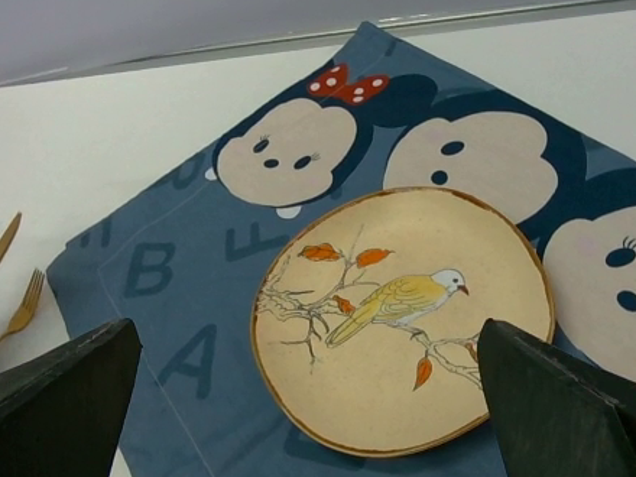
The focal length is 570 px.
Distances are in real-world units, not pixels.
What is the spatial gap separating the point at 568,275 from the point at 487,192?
0.092m

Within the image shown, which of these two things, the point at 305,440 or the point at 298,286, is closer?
the point at 305,440

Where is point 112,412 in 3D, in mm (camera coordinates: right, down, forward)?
(-48, 40, 130)

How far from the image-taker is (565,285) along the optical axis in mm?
373

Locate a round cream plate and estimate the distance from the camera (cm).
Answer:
(404, 320), 38.5 cm

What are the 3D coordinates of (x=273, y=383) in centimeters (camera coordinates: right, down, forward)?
(-2.9, 9.6, 37.4)

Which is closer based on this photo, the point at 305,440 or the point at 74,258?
the point at 305,440

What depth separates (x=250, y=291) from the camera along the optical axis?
452 mm

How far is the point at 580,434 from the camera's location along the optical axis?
93mm

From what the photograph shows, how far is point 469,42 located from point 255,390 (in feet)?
1.251

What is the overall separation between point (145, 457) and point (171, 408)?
3.8 centimetres

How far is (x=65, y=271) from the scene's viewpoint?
0.539m

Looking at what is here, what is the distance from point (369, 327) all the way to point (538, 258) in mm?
119

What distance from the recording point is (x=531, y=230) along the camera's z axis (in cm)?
40.6

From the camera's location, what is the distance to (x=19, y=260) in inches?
22.56

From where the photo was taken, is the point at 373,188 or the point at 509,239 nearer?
the point at 509,239

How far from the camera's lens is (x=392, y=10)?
0.621 metres

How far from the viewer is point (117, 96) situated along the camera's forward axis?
0.704 m
